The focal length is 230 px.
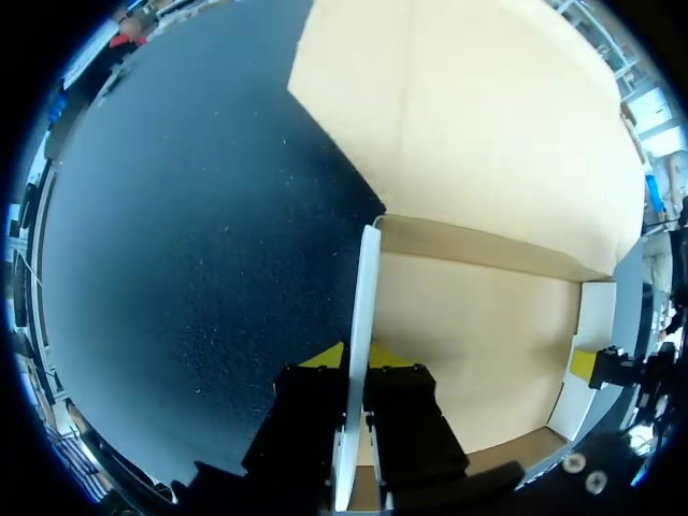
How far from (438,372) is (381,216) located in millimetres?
90

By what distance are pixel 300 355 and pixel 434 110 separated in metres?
0.171

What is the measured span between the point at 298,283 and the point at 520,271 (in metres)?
0.132

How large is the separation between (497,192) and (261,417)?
0.654ft

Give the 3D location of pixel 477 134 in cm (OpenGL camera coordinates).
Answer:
(8.4, 8.9, -11.9)

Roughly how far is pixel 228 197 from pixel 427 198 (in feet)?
0.368

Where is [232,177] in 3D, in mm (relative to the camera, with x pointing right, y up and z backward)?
(-71, 52, -112)

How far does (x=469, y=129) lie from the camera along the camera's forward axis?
0.388ft

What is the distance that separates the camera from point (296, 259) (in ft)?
0.366

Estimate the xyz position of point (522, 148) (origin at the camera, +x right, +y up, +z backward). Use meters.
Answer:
(0.131, 0.091, -0.122)

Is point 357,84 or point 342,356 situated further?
point 357,84

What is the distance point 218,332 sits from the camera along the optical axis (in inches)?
4.14

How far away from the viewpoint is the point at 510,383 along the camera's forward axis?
0.110 metres

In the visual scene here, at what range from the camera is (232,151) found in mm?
114

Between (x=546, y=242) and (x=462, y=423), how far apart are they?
0.137m

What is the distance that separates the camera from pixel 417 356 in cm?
10.8

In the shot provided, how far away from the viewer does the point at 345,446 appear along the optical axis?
83mm

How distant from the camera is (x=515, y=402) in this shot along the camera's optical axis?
0.109 m

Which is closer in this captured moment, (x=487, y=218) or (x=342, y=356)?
(x=342, y=356)

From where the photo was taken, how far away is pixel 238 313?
10.7 cm
